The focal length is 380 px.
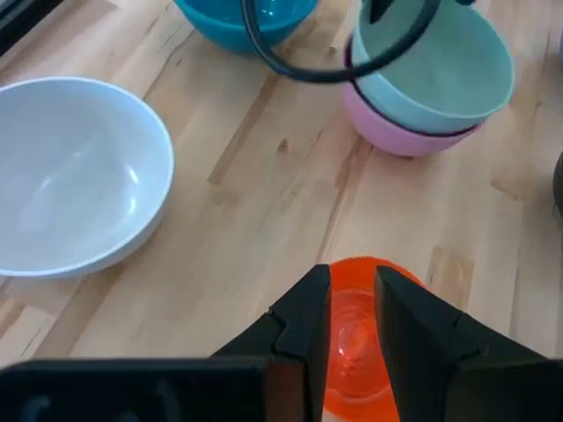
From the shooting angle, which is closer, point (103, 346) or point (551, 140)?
point (103, 346)

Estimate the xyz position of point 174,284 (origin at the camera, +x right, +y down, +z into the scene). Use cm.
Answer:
(-8.5, 5.9, 31.3)

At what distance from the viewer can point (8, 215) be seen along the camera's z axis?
11.74 inches

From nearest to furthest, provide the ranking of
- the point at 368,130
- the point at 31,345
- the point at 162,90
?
the point at 31,345
the point at 368,130
the point at 162,90

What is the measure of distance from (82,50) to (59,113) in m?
0.126

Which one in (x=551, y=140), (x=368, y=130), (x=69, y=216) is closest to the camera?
(x=69, y=216)

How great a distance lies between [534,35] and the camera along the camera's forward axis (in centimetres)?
49.7

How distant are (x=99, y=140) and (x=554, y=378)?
35.0 cm

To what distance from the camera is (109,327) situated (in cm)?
29.6

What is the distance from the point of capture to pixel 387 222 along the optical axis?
1.163ft

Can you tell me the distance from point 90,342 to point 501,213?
1.270 ft

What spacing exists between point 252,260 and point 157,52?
9.65 inches

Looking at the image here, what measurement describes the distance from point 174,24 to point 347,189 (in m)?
0.264

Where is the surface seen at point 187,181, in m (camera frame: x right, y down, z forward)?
(-0.084, -0.027, 0.351)

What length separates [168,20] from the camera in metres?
0.427

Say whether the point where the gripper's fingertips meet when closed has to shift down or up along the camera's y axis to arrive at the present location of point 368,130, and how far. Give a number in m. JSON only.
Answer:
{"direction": "up", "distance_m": 0.094}

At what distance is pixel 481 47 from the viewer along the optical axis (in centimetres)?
32.8

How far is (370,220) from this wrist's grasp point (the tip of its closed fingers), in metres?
0.254

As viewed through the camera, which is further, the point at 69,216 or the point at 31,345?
the point at 69,216

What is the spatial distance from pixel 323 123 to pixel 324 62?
8.5cm

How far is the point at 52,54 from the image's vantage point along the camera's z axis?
0.391 meters

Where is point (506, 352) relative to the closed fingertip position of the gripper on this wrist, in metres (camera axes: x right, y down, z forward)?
(0.015, 0.002, -0.051)

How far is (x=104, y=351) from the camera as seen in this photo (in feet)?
0.948

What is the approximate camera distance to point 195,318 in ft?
0.997

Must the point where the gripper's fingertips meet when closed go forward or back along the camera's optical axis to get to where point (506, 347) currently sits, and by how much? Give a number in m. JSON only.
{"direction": "back", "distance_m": 0.050}

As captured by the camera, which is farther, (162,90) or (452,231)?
(162,90)

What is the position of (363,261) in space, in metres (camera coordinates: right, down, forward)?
(0.067, 0.042, 0.305)
